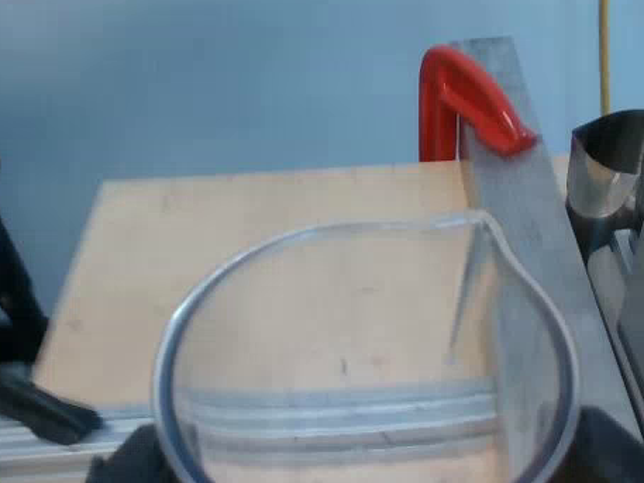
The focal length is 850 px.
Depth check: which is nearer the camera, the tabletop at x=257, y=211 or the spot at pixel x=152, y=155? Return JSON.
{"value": "tabletop at x=257, y=211"}
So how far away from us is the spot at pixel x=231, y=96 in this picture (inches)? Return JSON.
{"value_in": 44.7}
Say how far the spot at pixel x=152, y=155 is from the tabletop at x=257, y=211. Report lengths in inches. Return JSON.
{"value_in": 24.2}
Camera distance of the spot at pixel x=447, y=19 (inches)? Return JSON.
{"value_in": 41.8}
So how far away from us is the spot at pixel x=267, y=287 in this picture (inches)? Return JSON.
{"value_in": 4.7}
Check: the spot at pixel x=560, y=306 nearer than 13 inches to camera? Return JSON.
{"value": false}
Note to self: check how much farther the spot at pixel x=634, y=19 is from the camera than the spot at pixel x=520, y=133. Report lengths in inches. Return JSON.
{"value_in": 19.4}
